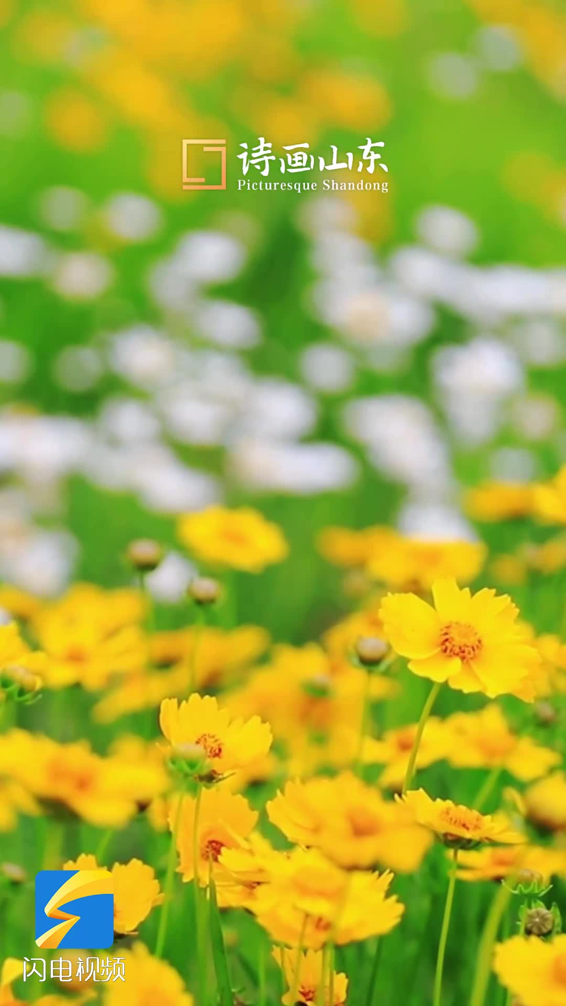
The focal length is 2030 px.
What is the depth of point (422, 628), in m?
0.78
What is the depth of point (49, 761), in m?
0.69
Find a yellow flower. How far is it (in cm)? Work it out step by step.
Pixel: (349, 824)
Opposite edges: (275, 798), (428, 848)
Apparent size = √((428 - 275)² + (848 - 798)²) = 161 px
True size ≈ 5.3 cm
Depth = focal length · true size / apparent size = 2030 · 5.3 / 161 = 66.8 cm
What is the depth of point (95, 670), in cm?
89.0
